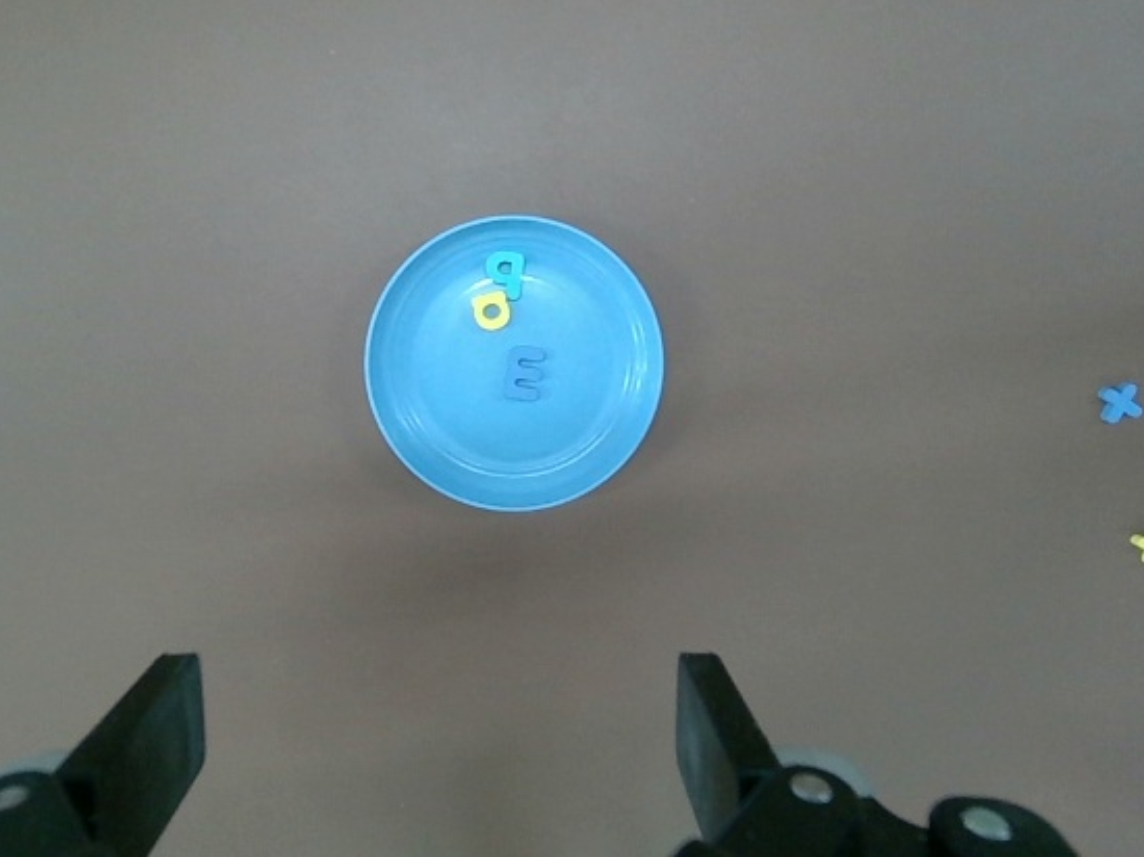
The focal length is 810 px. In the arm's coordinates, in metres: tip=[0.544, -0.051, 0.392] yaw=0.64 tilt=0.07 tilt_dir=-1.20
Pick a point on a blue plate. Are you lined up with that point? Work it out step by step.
Blue plate: pixel (512, 400)
Where the gripper would land: (489, 368)
Gap right in the picture ≈ 0.016 m
Gap up in the picture ≈ -0.022 m
Picture right, in the arm's axes = (cos(yaw), sin(yaw)) = (cos(0.64), sin(0.64)) = (0.802, 0.597)
Picture up, in the arm's axes = (-sin(yaw), cos(yaw)) = (-0.597, 0.802)
Move = gap right * picture right + gap up * picture up = 0.016 * (0.802, 0.597) + (-0.022) * (-0.597, 0.802) = (0.026, -0.008) m
Goal = tip + move = (0.544, -0.051) + (0.026, -0.008) = (0.570, -0.059) m
Length of the move = sqrt(0.026^2 + (-0.008)^2) = 0.027 m
Lined up (within 0.02 m)? 0.027 >= 0.02, so no
